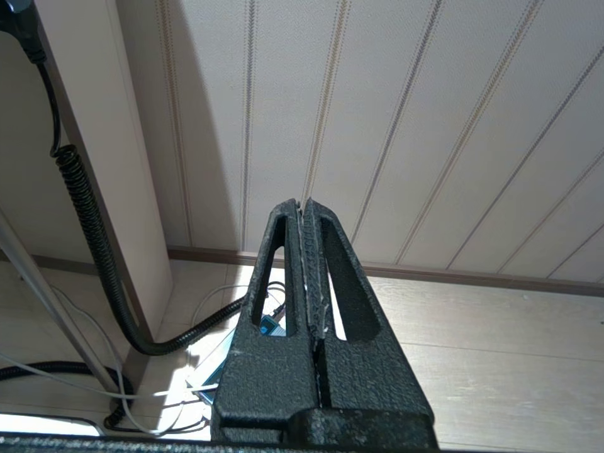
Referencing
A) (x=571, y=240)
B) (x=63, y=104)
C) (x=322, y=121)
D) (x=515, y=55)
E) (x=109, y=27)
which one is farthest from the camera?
(x=571, y=240)

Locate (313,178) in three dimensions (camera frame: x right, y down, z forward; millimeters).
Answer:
(18, -92, 790)

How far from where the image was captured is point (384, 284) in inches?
39.28

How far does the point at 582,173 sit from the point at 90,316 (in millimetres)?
1011

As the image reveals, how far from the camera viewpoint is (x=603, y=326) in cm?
97.9

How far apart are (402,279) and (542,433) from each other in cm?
40.4

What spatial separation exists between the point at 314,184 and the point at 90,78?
460mm

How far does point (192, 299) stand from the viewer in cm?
94.6

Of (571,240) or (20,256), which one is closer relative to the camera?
(20,256)

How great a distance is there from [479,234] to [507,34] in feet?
1.383

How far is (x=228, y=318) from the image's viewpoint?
92.1 cm

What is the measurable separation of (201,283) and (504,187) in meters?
0.682

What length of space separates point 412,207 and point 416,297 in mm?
266

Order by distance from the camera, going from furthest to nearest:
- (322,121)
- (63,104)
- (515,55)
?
(322,121) > (515,55) > (63,104)

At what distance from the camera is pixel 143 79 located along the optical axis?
0.633 m

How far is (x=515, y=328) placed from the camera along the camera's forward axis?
0.955 metres

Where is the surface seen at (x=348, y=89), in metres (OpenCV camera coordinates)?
(0.069, -0.213, 0.631)

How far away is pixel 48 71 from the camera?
1.158 ft

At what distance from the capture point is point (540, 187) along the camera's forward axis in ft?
2.426

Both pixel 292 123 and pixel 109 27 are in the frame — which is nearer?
pixel 109 27

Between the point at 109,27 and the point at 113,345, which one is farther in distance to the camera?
the point at 113,345

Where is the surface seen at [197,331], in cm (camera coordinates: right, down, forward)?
(-23.6, 23.4, 87.7)

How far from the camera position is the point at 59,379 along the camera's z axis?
767 millimetres
